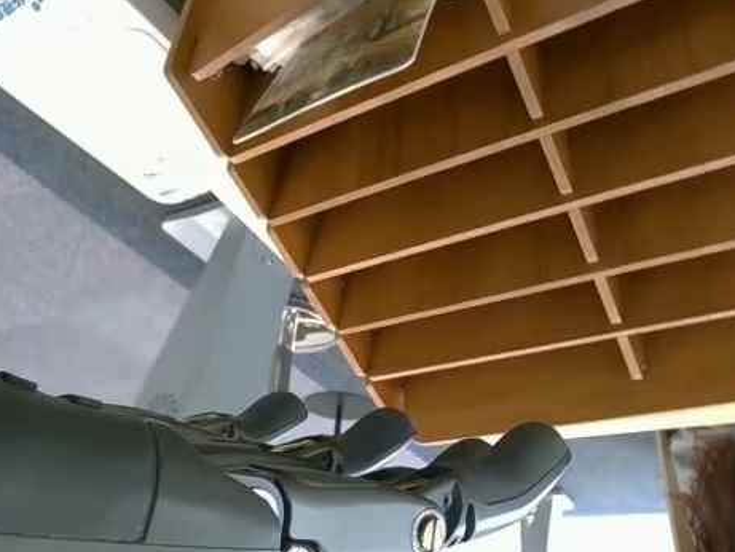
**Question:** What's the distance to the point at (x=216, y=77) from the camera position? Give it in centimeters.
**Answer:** 22 cm

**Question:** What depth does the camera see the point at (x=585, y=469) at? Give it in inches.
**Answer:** 140 in

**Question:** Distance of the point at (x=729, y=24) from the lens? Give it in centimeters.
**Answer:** 17 cm

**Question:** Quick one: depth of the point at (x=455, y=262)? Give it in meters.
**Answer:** 0.24 m

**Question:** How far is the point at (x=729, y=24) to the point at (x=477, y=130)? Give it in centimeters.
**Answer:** 7 cm

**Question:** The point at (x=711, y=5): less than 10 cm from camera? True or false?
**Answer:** false

